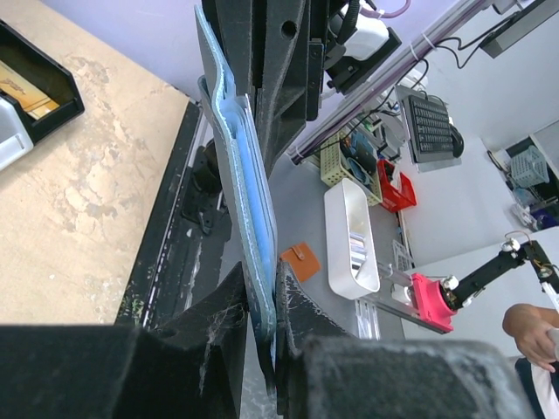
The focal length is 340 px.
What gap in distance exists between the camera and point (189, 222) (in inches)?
25.51

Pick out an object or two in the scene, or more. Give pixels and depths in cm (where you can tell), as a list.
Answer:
- white bin (354, 230)
- card holder (249, 183): 10.0 cm

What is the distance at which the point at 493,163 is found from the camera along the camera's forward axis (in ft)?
9.22

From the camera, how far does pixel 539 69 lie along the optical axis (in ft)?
7.70

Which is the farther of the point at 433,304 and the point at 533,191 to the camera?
the point at 533,191

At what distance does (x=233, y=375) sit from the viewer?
3.01 inches

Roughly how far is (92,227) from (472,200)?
2.98 m

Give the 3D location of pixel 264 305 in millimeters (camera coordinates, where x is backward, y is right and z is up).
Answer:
(-94, -5, -26)

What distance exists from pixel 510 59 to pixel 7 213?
9.405 feet

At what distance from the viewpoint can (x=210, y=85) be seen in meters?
0.13

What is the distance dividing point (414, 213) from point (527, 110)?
1.22 metres

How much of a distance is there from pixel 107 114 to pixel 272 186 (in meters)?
0.40

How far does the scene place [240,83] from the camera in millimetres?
169

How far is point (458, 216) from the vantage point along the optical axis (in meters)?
2.88

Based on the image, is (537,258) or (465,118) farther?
(465,118)

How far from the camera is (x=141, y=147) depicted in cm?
66.2

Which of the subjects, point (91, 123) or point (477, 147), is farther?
point (477, 147)

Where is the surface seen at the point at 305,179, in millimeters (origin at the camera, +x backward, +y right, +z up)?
(-986, 62, 96)
